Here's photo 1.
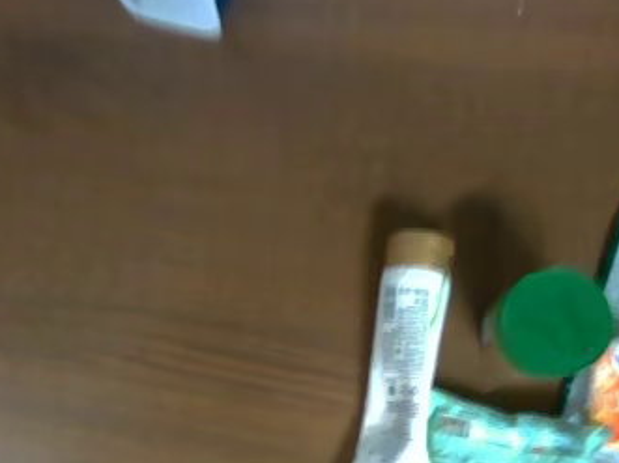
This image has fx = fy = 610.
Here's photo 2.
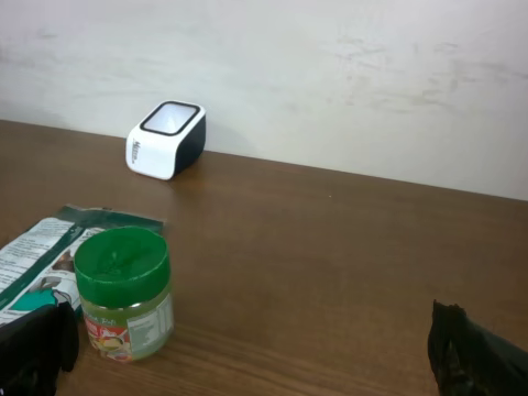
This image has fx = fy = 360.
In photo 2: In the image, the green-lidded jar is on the left.
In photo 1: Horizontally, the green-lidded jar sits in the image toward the right.
